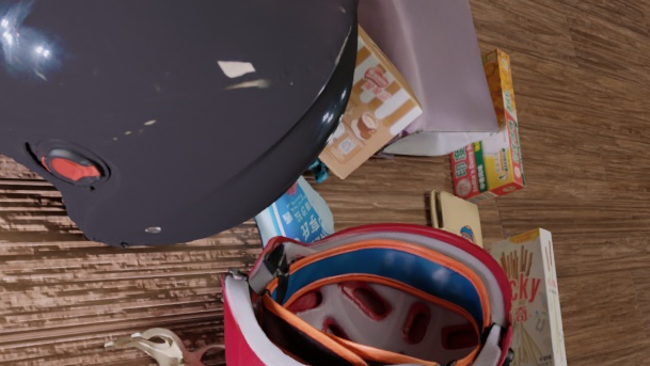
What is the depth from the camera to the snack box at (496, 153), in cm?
106.6
